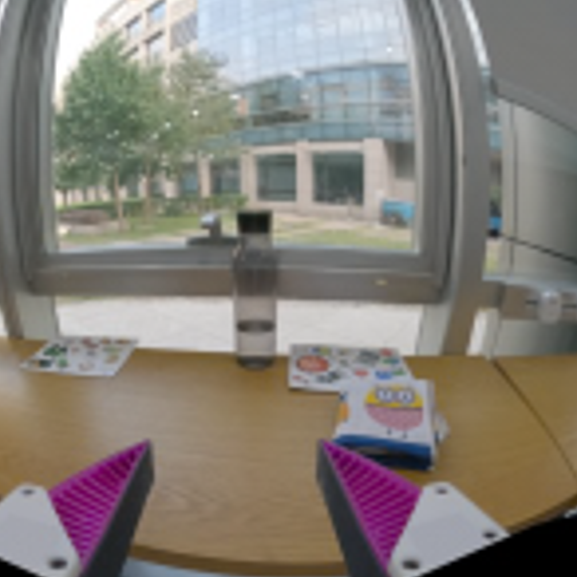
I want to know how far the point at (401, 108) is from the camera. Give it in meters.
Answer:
0.667m.
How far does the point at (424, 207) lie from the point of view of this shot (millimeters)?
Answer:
704mm.
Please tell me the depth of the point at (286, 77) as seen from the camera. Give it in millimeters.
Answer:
659mm.
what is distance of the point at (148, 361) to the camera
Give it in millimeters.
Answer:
633mm.
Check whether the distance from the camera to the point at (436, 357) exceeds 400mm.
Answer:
Yep.
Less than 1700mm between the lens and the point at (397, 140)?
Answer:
Yep.
